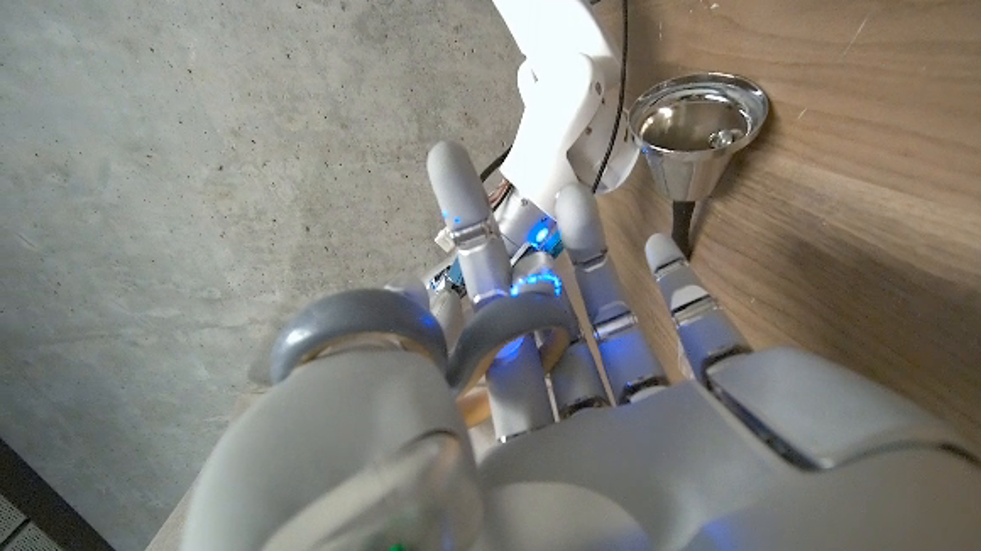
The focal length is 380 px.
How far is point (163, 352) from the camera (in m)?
0.960
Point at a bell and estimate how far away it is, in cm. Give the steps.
Position in the image: (694, 115)
Endpoints: (629, 112), (725, 170)
Span in the image = √((725 − 629)² + (170 − 112)²) = 112 px
True span ≈ 7.0 cm
Depth = focal length × true span ÷ span in the image = 380 × 7.0 ÷ 112 = 23.8 cm
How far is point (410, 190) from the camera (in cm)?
86.0
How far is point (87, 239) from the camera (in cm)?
80.8
